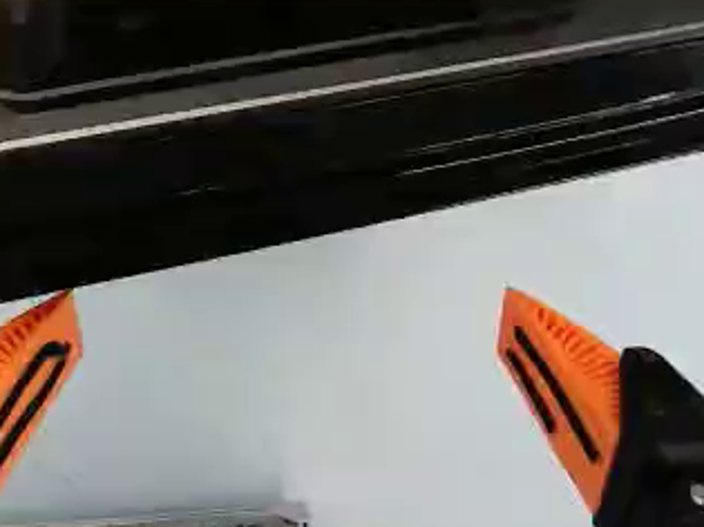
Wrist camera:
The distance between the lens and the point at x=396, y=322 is 1006 mm.
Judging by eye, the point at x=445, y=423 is 1039 mm from the camera.
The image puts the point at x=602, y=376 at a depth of 147 mm.
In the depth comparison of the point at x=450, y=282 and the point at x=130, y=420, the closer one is the point at x=130, y=420.
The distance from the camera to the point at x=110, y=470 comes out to 884 mm.
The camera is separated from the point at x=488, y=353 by 1054 mm.
